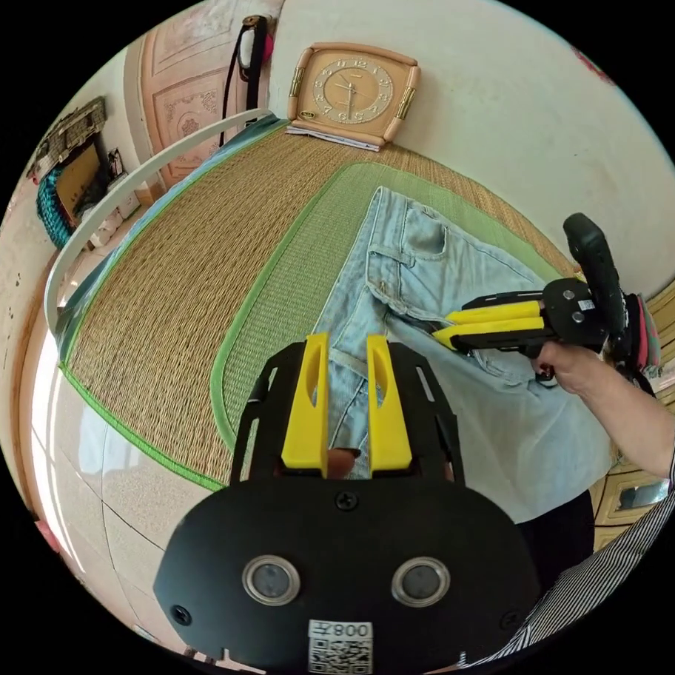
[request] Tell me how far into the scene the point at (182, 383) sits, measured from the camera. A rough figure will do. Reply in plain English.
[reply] 8 inches, roughly.
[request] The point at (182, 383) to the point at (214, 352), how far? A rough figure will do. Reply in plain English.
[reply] approx 2 inches
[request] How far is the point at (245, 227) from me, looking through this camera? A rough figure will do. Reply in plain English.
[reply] Roughly 12 inches.
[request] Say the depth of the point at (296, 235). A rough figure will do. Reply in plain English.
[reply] It's roughly 12 inches from the lens.
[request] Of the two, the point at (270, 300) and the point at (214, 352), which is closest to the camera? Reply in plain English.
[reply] The point at (214, 352).
